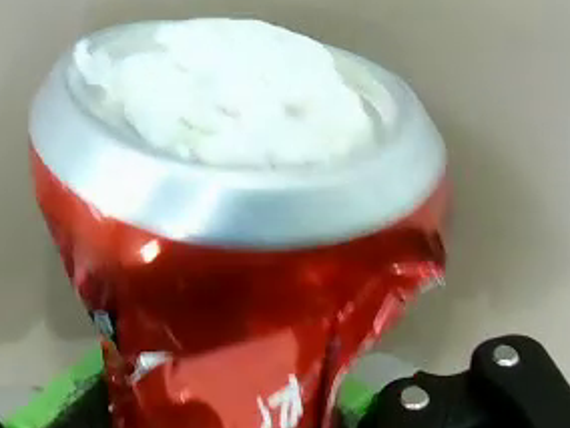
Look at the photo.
Prompt: For the surface at (x=406, y=216) and the surface at (x=462, y=195), whose distance to the camera is larger?
Response: Between the surface at (x=406, y=216) and the surface at (x=462, y=195), the more distant from the lens is the surface at (x=462, y=195).

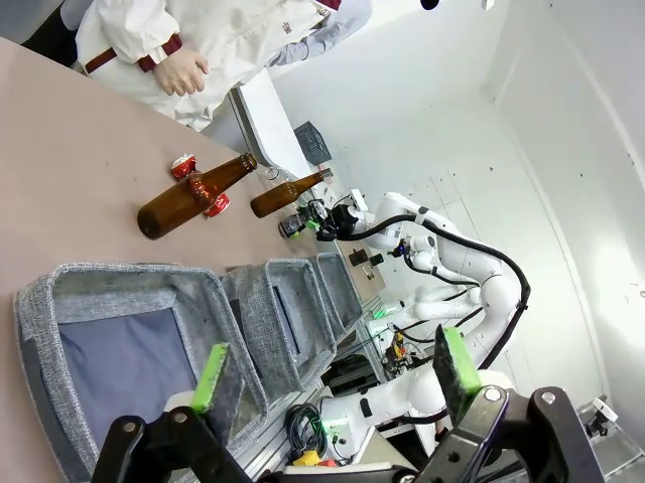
Prompt: For the surface at (x=260, y=41) and the surface at (x=533, y=89), whose distance to the camera is larger?
Response: Between the surface at (x=260, y=41) and the surface at (x=533, y=89), the more distant from the lens is the surface at (x=533, y=89).

